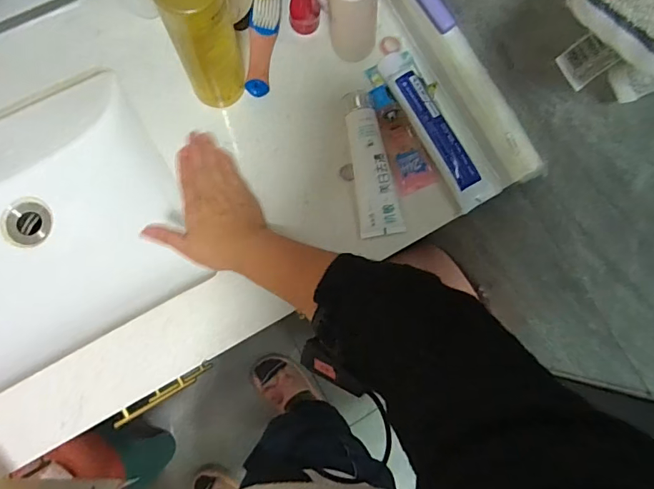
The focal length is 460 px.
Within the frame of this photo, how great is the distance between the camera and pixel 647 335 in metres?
0.50

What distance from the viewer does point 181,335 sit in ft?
1.68

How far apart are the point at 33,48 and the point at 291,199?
365 mm

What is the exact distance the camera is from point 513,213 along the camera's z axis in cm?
62.6

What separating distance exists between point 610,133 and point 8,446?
2.153ft

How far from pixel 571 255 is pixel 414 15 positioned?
13.52 inches

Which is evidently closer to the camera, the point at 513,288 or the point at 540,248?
the point at 540,248

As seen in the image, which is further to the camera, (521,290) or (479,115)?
(521,290)

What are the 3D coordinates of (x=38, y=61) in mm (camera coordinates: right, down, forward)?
(-353, -225, 562)

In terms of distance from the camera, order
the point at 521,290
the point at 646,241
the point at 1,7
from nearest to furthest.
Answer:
the point at 646,241 < the point at 1,7 < the point at 521,290

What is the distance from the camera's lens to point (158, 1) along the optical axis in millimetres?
384

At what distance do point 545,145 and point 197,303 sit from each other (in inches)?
16.44

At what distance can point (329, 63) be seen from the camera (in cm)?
58.6

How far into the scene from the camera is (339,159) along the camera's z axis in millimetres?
554

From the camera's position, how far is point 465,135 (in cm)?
57.0

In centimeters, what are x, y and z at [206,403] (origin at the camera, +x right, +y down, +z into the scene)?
(-32.6, 42.9, 126.4)

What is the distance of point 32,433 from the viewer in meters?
0.48

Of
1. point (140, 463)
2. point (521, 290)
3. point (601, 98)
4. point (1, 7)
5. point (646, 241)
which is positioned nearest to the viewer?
point (601, 98)

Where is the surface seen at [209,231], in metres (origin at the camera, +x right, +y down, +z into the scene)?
(-0.127, -0.014, 0.499)

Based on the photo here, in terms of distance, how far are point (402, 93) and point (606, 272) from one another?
0.994 feet

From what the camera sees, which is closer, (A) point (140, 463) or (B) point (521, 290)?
(B) point (521, 290)

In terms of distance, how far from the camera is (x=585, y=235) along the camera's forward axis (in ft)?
1.69

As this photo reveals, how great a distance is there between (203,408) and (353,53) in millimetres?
1036
